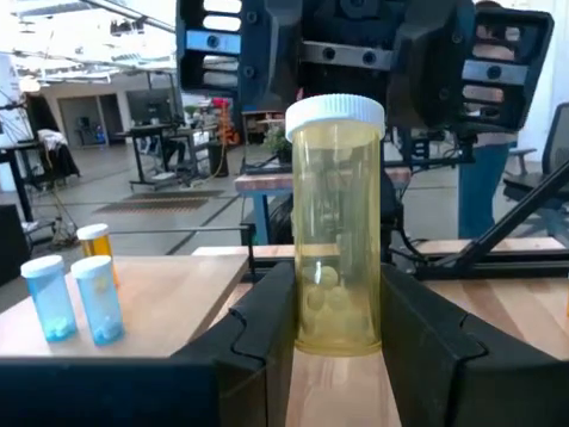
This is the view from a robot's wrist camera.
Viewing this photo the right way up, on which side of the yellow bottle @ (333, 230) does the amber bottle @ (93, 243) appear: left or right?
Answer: left
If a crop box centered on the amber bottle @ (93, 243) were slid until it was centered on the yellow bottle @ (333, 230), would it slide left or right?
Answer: right
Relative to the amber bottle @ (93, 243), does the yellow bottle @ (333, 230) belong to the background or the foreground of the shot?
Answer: the foreground
